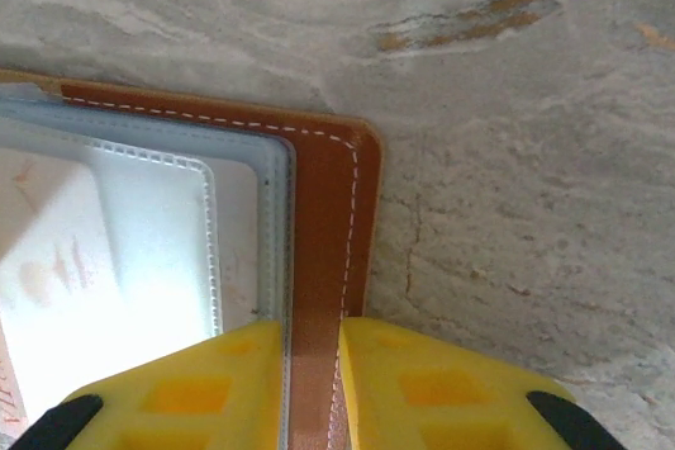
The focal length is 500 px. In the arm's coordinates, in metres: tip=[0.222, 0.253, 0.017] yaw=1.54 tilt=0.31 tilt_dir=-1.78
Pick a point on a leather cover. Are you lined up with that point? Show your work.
Leather cover: at (337, 150)
Going straight down, the gripper lands at: (315, 340)
Gap right in the image ~ 0.004 m
Gap up in the image ~ 0.038 m
Image right, in the arm's axes = (cos(yaw), sin(yaw)) = (cos(1.54), sin(1.54)) = (0.031, 1.000)
Image up, in the arm's axes = (-sin(yaw), cos(yaw)) = (-1.000, 0.031)
Move = gap right * image right + gap up * image up = 0.004 * (0.031, 1.000) + 0.038 * (-1.000, 0.031) = (-0.038, 0.005) m
Target = tip + move = (0.222, 0.253) + (-0.038, 0.005) = (0.184, 0.258) m
Distance to move = sqrt((-0.038)**2 + 0.005**2) = 0.038 m
Lined up (within 0.02 m)? 0.038 >= 0.02, so no
